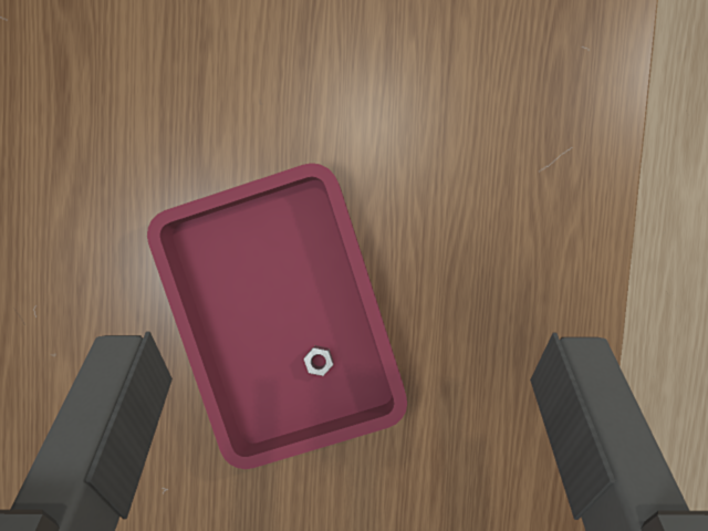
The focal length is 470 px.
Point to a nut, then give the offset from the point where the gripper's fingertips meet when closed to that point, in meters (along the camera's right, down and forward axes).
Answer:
(319, 368), offset (-0.022, 0.045, 0.189)

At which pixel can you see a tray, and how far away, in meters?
(271, 310), 0.303 meters

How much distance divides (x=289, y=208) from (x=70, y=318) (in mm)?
164

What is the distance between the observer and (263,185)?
0.28 metres

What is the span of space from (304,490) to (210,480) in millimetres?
64

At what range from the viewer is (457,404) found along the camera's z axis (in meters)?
0.31

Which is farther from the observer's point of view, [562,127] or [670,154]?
[670,154]

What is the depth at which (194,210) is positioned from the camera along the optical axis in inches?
11.05

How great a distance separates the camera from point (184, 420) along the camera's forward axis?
31.3cm

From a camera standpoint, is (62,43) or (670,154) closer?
(62,43)

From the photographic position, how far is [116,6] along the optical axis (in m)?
0.29

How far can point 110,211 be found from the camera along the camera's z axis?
0.30 meters

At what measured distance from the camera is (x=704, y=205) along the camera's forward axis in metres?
0.92

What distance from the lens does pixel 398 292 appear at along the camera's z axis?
30.3 cm

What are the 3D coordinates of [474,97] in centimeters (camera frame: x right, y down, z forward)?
(7.5, -10.5, 29.3)

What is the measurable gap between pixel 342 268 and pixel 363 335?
0.150 feet

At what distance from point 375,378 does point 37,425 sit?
0.23 metres

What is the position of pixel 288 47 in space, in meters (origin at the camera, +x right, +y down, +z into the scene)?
(-0.041, -0.138, 0.294)
